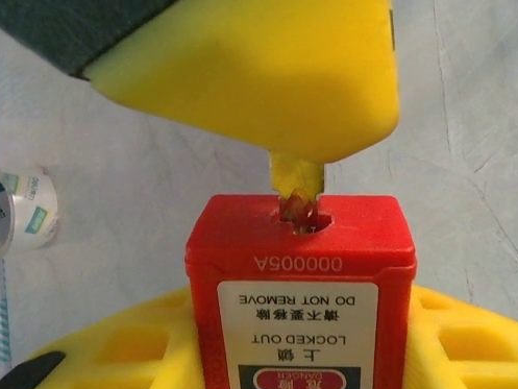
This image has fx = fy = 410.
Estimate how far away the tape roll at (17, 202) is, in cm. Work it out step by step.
True size ≈ 8.9 cm
Opposite edges: (17, 172), (17, 251)
Size in pixels = 251 - 172 = 79 px
Depth = focal length · true size / size in pixels = 410 · 8.9 / 79 = 46.2 cm
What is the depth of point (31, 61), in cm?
50.8
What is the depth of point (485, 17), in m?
0.225
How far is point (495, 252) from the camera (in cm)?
22.4
